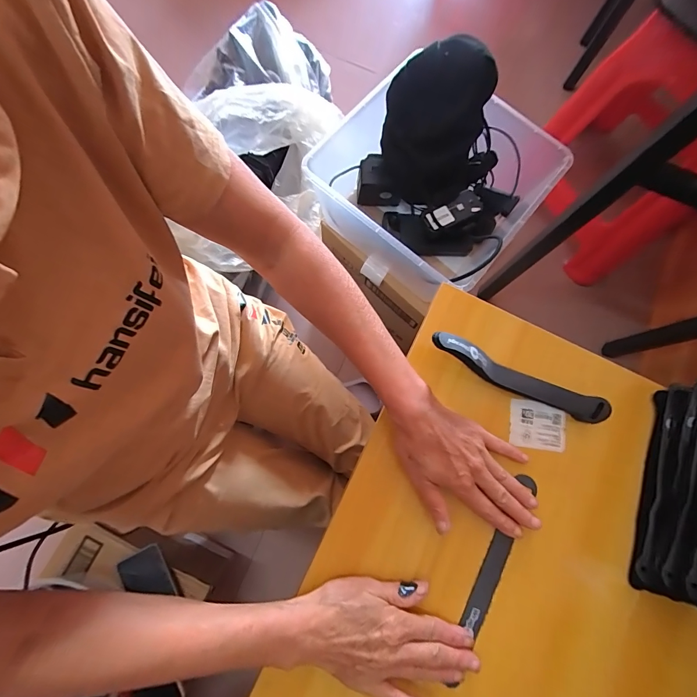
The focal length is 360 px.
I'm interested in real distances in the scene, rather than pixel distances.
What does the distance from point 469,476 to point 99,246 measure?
0.334 meters

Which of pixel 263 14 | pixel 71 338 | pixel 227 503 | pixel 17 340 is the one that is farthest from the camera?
pixel 263 14

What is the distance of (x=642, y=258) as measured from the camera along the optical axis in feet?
3.097

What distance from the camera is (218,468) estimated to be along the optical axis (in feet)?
1.542

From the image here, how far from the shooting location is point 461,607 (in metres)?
0.339

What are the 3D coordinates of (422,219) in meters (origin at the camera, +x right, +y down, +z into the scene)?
(0.129, -0.227, 0.625)

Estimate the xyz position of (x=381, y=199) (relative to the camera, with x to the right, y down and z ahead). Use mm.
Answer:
(59, -264, 635)

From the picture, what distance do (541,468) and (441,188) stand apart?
1.485 ft

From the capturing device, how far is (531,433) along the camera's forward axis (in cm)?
37.8

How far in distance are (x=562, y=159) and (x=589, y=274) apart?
20.68 inches

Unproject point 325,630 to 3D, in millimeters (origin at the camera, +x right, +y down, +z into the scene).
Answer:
(-19, 233, 297)

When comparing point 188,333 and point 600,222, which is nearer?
point 188,333

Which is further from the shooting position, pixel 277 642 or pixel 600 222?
pixel 600 222

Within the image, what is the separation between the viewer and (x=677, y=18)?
0.601 metres

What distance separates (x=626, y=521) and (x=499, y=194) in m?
0.517

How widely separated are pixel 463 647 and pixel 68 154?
460 millimetres

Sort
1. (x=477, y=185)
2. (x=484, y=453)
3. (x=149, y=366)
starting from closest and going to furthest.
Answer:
(x=149, y=366) < (x=484, y=453) < (x=477, y=185)

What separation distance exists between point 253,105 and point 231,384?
1.536 feet

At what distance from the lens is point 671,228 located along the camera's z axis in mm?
842

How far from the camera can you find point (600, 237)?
0.856m

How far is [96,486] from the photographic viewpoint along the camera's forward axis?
12.92 inches

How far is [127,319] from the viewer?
230 millimetres

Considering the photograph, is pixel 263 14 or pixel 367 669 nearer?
pixel 367 669
